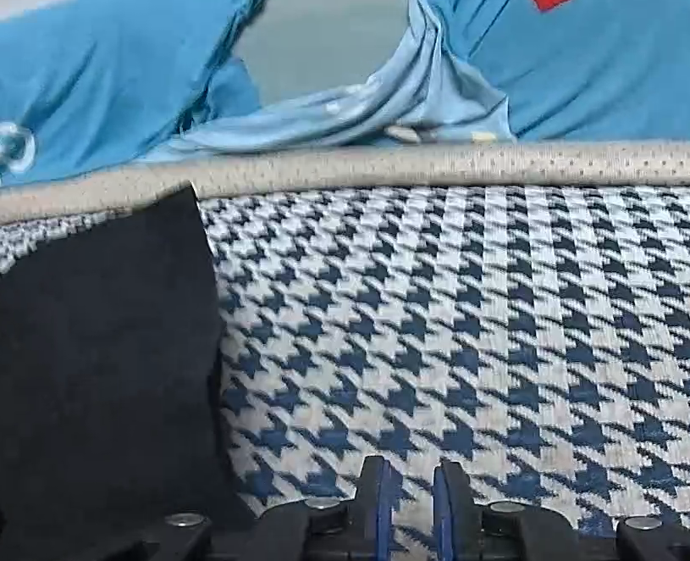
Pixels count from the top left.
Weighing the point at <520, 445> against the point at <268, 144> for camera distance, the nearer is the point at <520, 445>.
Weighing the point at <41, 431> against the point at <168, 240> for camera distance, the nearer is the point at <41, 431>.
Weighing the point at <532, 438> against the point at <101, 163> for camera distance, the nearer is the point at <532, 438>.
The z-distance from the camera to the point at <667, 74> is 15 inches.
